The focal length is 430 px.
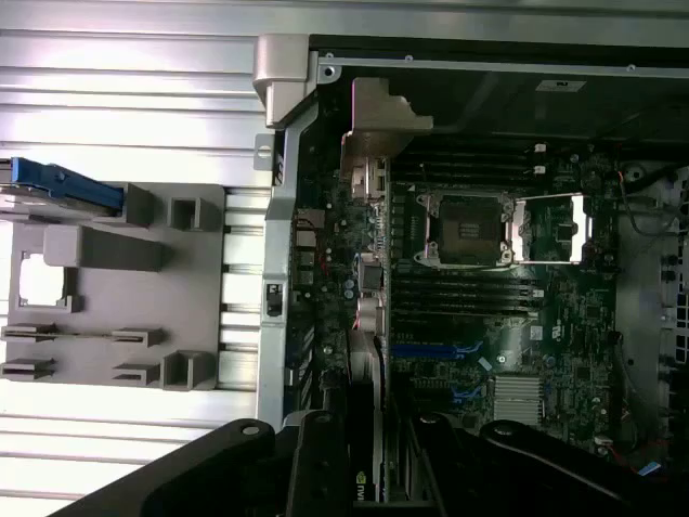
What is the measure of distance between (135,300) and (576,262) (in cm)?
41.3

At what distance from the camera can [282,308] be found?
0.262 meters

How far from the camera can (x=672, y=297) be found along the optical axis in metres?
0.409

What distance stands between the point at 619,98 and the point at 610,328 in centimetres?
21.2

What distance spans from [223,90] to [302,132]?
20.4 centimetres

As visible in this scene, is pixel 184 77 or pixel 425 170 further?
pixel 184 77

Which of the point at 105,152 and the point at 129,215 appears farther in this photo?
the point at 105,152

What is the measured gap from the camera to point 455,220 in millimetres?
408

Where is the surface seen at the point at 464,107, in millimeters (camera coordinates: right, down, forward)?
(99, -125, 353)

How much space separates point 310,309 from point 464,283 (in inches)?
5.83

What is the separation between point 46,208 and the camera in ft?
1.209

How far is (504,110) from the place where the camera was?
354 millimetres

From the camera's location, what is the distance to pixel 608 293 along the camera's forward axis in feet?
1.317

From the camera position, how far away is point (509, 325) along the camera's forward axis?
1.322 feet

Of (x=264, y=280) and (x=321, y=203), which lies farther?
(x=321, y=203)

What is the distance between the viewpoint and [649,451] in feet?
1.289

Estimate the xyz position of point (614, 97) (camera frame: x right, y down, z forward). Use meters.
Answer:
(0.194, -0.116, 0.305)

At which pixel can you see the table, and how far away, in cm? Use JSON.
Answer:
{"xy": [129, 128], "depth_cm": 44.3}
